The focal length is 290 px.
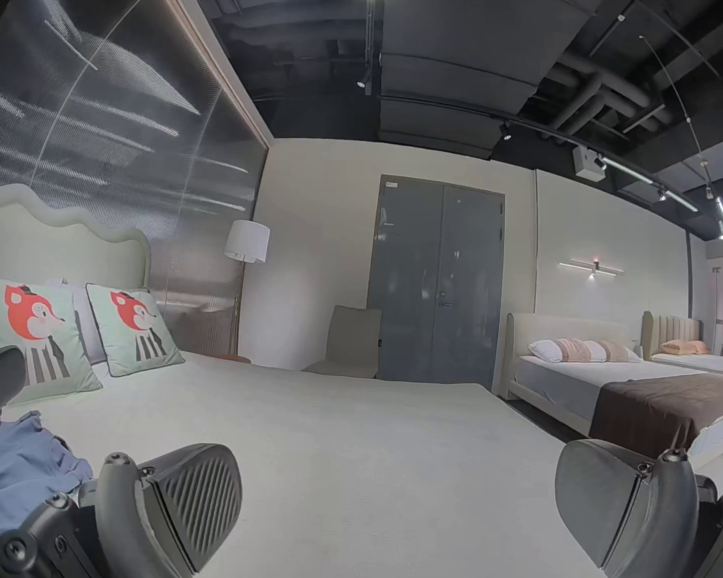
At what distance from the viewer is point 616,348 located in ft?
7.13

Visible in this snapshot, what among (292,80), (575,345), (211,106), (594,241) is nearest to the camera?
(211,106)

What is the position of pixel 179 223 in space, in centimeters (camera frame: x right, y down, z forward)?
(-136.8, -49.5, 184.9)

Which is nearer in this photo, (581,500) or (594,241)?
(581,500)

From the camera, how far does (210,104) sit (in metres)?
1.85

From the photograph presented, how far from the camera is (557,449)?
1.771ft

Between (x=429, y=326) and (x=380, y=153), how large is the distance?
6.602 feet

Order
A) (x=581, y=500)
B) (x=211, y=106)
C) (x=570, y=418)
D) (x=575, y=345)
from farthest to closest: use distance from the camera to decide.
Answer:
(x=575, y=345) → (x=211, y=106) → (x=570, y=418) → (x=581, y=500)

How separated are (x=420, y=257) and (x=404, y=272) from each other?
9.29 inches

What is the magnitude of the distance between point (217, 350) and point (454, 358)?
94.14 inches

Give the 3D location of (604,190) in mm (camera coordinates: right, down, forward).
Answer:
(3387, -1505, 2901)

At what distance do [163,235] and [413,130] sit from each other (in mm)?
2575

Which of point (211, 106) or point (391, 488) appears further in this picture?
point (211, 106)

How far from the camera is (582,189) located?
2886 mm

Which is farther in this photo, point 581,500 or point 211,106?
point 211,106

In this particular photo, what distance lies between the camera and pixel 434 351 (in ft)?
9.35

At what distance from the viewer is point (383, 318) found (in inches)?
113.79

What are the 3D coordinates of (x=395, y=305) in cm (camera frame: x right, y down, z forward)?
(34.8, 17.2, 289.9)

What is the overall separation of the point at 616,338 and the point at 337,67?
4.82 m

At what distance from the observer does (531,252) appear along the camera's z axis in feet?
9.43

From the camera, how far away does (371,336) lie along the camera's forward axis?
201.2 centimetres

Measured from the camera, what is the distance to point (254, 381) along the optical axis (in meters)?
1.07

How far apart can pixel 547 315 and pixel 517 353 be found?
0.61 meters
